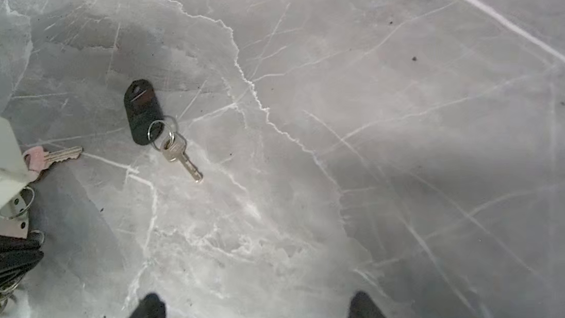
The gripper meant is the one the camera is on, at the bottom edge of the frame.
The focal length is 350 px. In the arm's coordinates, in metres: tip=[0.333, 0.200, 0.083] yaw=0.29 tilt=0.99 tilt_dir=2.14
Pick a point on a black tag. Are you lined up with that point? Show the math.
Black tag: at (143, 112)
Going straight down, the gripper lands at: (311, 303)
Offset right in the image ~ -0.099 m
Offset up in the image ~ 0.102 m
Image right, in the arm's axes = (cos(yaw), sin(yaw)) = (cos(0.29), sin(0.29)) = (0.958, 0.286)
Image up, in the arm's axes = (-sin(yaw), cos(yaw)) = (-0.286, 0.958)
Move = offset right * image right + offset up * image up = -0.099 * (0.958, 0.286) + 0.102 * (-0.286, 0.958) = (-0.124, 0.069) m
Goal = tip + move = (0.333, 0.200) + (-0.124, 0.069) = (0.209, 0.269) m
Distance to move = sqrt((-0.124)**2 + 0.069**2) = 0.142 m
Lined up (within 0.02 m)? 0.142 >= 0.02, so no
